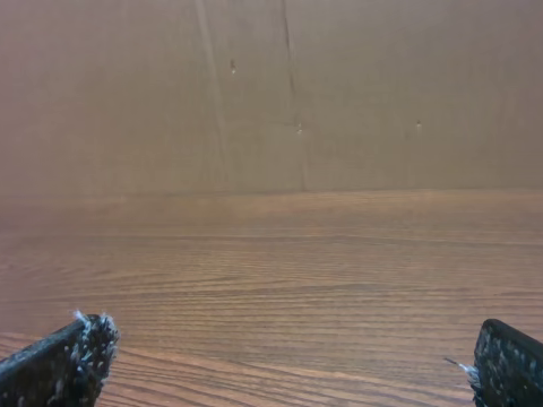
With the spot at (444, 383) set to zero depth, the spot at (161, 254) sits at 26cm.
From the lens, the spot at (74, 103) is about 74cm away.
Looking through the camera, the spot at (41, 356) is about 7cm away.
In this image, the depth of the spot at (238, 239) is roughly 54cm.
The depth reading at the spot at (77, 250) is 59cm.
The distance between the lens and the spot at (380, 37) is 52cm.
